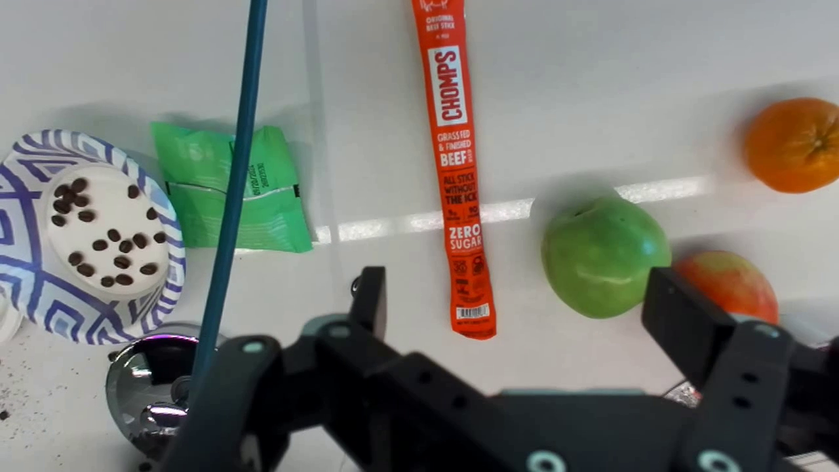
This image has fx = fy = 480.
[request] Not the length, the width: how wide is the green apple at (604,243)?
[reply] Looks like 2.7 inches.
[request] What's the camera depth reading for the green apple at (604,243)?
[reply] I'd say 10.6 inches.
